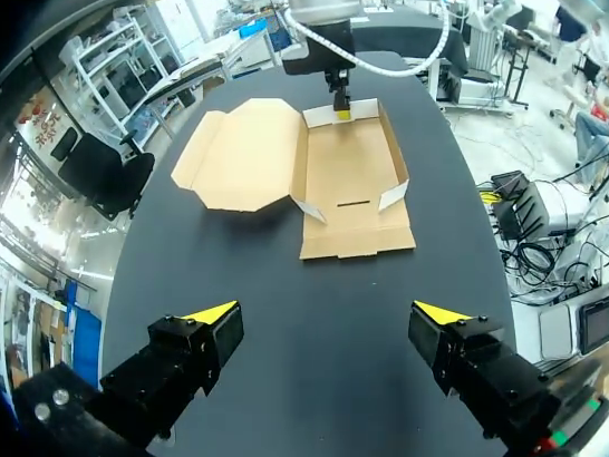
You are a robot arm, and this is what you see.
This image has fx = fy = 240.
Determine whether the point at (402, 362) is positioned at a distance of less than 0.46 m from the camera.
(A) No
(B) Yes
B
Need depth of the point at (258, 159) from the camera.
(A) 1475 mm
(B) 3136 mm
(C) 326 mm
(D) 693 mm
C
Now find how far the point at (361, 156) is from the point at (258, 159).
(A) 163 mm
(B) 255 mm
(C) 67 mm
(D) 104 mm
A
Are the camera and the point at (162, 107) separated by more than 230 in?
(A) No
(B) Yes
A
